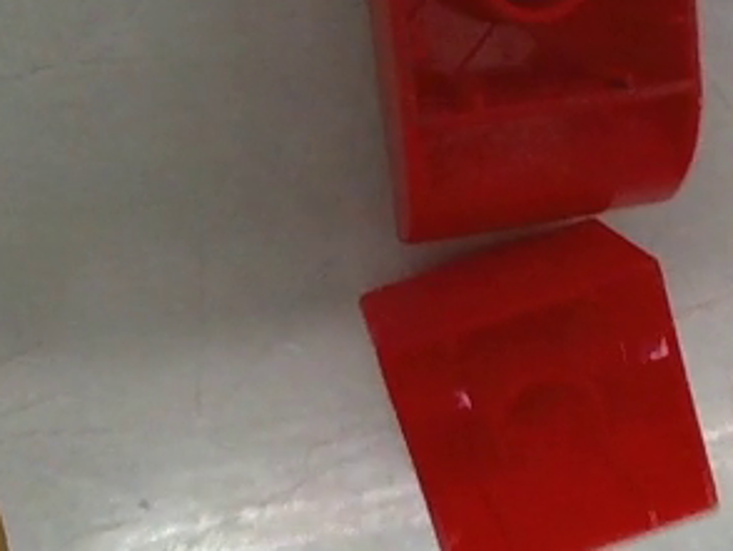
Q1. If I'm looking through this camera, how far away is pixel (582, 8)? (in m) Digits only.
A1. 0.10

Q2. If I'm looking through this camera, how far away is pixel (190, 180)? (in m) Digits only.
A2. 0.12

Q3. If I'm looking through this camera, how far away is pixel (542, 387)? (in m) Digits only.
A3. 0.11

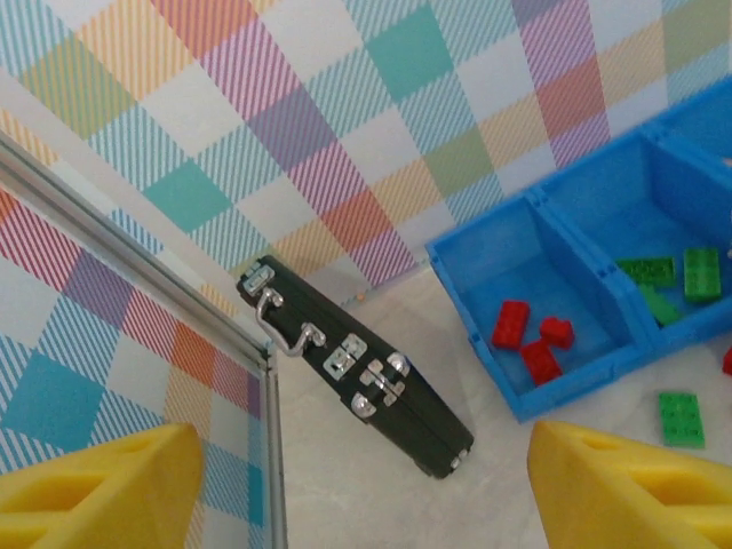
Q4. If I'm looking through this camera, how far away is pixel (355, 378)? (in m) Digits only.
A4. 0.39

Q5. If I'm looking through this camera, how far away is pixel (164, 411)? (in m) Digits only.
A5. 0.58

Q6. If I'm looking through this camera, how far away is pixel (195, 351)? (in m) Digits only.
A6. 0.70

